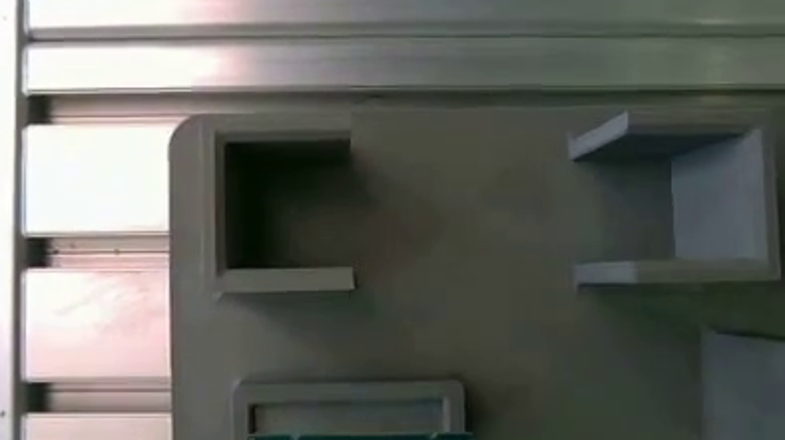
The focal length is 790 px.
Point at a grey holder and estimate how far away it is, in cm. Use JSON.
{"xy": [684, 180], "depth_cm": 20.3}
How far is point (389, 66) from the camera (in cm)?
22.0
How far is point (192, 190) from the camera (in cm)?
21.2
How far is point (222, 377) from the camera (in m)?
0.209
